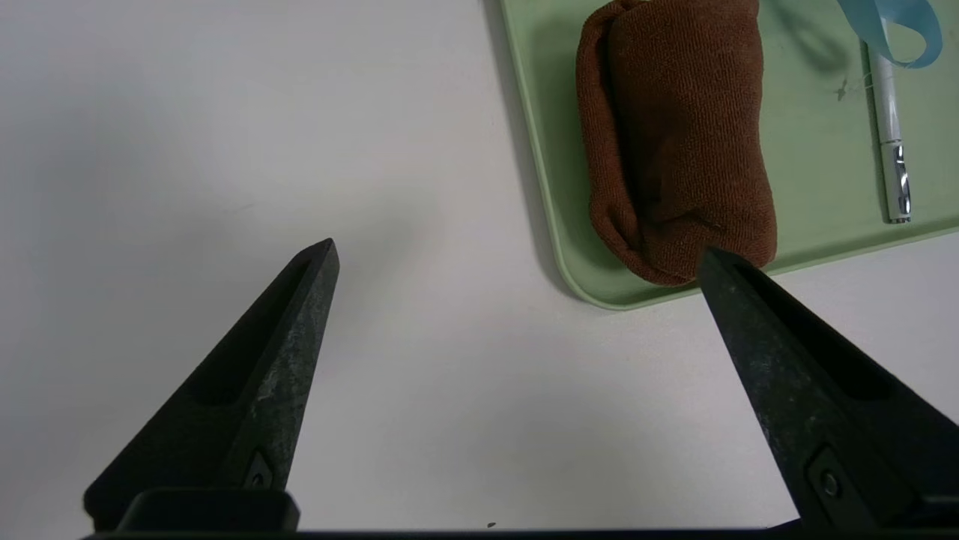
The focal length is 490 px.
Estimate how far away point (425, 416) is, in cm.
24.8
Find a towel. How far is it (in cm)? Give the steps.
Location: (679, 142)
Edge pixels: (585, 148), (759, 134)
Apparent size = √((759 − 585)² + (148 − 134)²) = 175 px
Physical size ≈ 7.2 cm
Depth = focal length × physical size ÷ apparent size = 490 × 7.2 ÷ 175 = 20.2 cm
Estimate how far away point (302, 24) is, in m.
0.243
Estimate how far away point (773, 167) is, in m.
0.272
